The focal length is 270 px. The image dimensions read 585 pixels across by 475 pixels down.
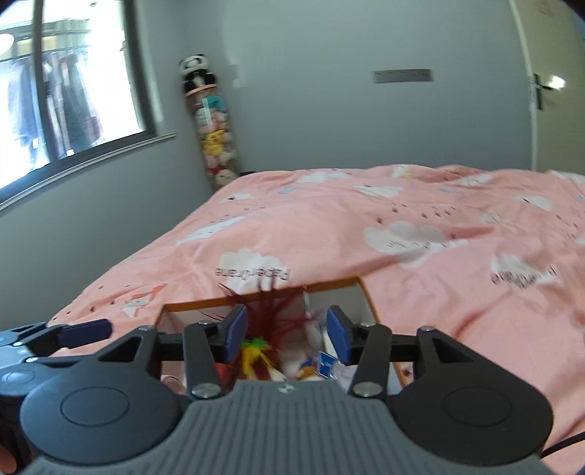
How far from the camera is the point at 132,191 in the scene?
151.1 cm

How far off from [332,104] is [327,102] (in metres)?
0.043

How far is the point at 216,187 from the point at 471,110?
2086mm

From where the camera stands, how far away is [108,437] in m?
0.034

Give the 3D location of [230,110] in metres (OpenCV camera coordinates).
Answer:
(-0.476, -1.119, 2.029)

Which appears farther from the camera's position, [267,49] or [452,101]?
[267,49]

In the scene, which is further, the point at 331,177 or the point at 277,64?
the point at 277,64

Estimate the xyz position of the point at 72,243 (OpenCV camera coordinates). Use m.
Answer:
(-1.139, -0.010, 1.120)

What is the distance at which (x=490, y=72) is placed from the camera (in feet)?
3.936

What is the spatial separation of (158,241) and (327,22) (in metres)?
1.870

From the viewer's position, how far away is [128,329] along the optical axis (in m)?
0.420

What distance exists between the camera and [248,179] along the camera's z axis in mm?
1218

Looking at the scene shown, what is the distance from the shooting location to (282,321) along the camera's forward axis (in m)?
0.358

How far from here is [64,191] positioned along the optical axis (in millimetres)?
1062

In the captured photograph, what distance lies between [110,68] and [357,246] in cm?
203.8

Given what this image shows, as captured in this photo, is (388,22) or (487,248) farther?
(388,22)

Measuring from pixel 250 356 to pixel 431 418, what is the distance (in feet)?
0.919

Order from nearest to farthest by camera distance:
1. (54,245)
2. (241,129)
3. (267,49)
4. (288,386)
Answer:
(288,386) → (54,245) → (267,49) → (241,129)

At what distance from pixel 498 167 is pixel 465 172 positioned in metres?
1.042

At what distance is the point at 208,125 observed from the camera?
76.66 inches

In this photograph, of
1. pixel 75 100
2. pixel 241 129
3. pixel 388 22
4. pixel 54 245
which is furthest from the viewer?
pixel 241 129

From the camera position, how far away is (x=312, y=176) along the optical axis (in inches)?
44.70

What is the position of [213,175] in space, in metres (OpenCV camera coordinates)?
(-0.619, -0.583, 2.167)
